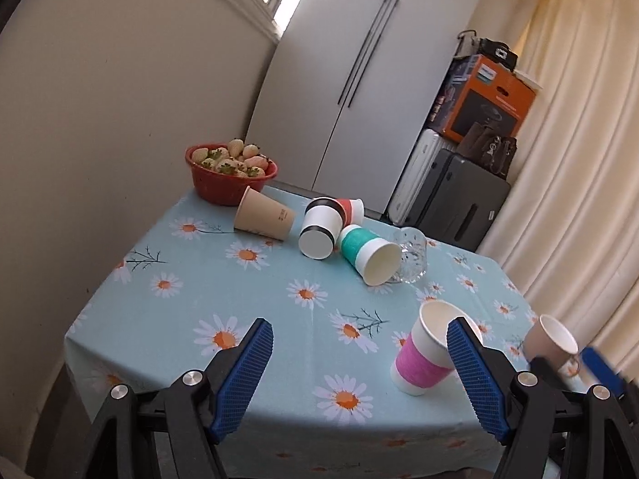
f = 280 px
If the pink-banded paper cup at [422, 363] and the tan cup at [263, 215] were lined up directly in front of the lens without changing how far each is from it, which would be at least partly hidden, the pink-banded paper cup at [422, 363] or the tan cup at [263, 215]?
The tan cup
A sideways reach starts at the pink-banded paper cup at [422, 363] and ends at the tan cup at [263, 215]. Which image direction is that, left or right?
Left
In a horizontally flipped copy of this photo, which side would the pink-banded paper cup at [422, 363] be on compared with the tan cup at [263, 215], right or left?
Left
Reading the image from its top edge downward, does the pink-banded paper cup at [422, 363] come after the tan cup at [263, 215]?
Yes
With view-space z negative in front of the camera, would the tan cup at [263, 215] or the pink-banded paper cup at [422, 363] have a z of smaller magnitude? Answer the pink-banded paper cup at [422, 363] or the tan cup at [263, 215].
The pink-banded paper cup
